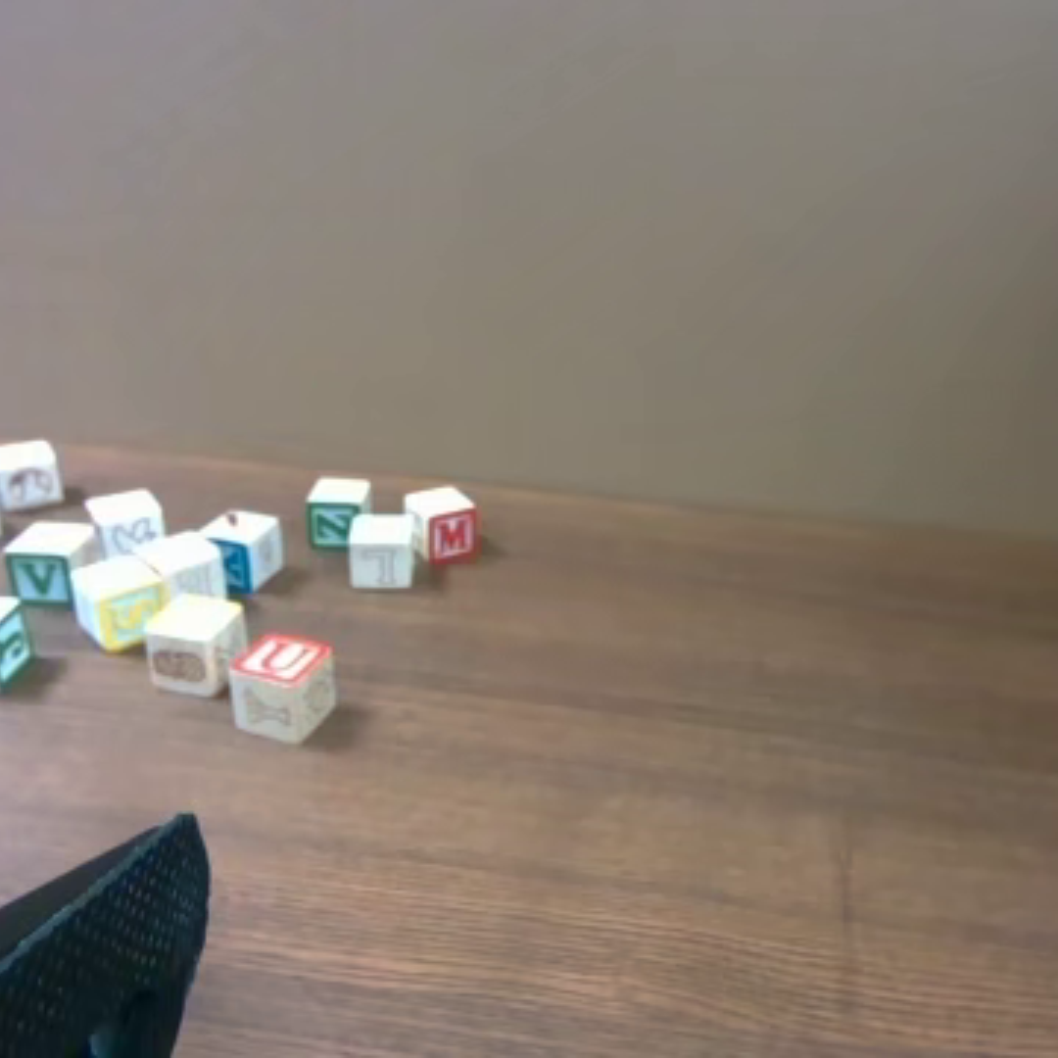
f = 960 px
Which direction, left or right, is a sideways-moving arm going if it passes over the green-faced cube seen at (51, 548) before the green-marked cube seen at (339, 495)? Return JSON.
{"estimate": "right"}
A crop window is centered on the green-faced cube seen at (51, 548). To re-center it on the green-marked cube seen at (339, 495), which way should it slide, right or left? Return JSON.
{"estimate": "right"}
